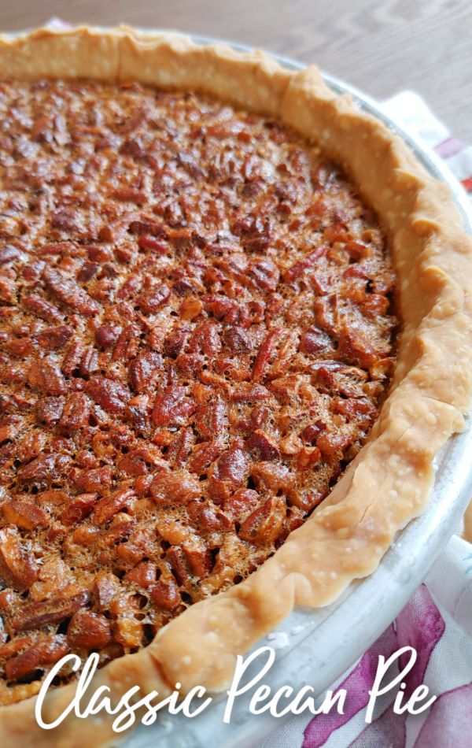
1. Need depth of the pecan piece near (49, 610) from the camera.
about 23.7 centimeters
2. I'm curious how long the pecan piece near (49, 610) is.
about 1.9 centimeters
